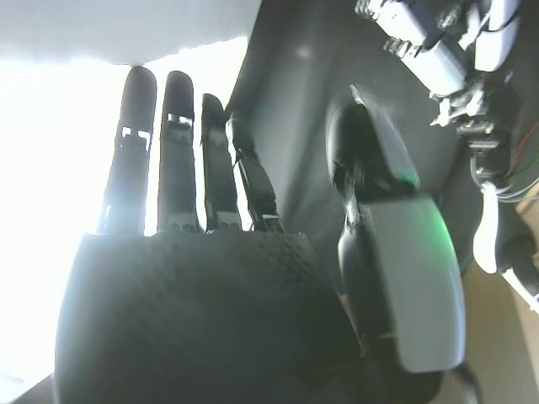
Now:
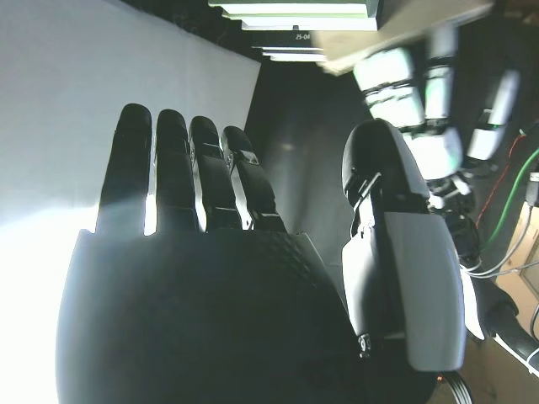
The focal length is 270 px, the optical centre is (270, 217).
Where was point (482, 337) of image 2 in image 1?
[492, 272]
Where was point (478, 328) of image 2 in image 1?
[493, 262]
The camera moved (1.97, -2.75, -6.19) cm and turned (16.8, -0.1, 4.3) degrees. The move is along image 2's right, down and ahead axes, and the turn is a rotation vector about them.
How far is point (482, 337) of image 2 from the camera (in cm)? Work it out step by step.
In image 1: (492, 272)
Lens distortion: too large to triangulate
Estimated depth ≈ 52.8 cm
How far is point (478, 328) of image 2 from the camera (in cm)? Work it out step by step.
In image 1: (493, 262)
Lens distortion: too large to triangulate
Estimated depth ≈ 53.1 cm
